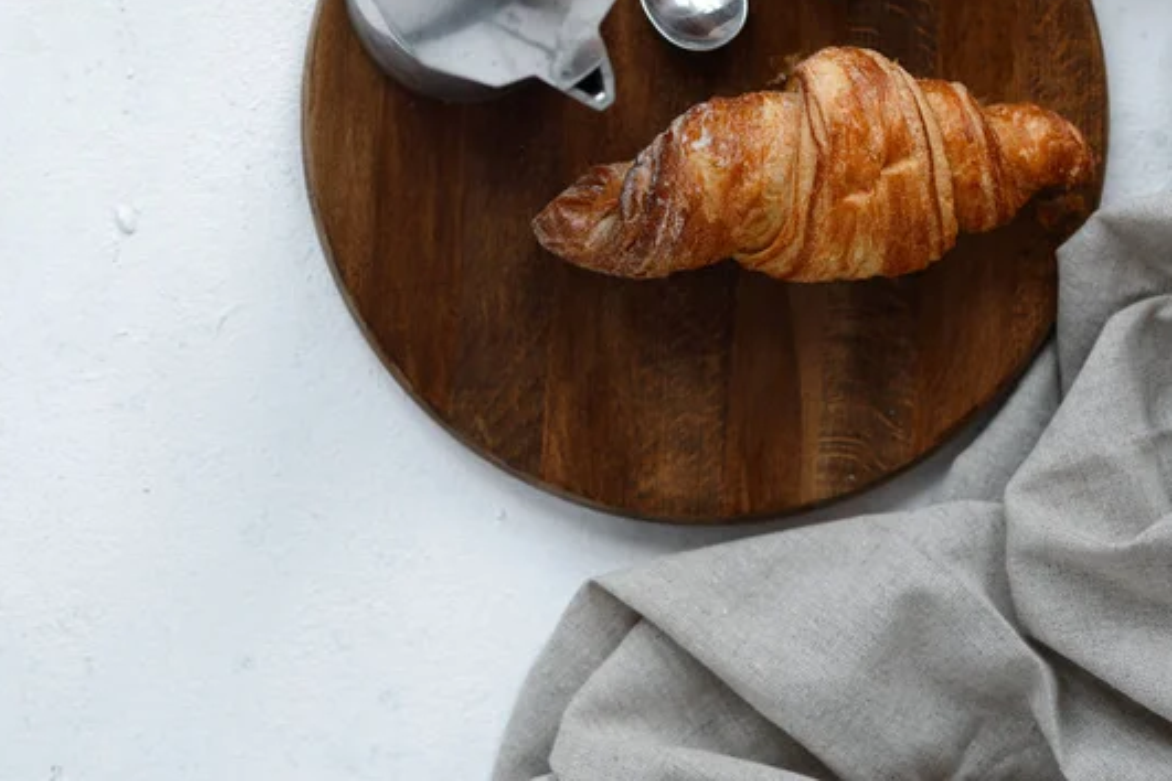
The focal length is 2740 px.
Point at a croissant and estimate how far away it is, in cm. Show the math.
Position in the image: (817, 179)
Opposite edges: (535, 223), (1082, 140)
Size in the image = √((1082 - 535)² + (223 - 140)²) = 553 px
True size ≈ 15.6 cm
Distance from the camera = focal length · true size / size in the image = 2740 · 15.6 / 553 = 77.3 cm
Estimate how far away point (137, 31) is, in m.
0.823
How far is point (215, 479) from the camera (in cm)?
82.4
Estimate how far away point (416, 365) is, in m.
0.805
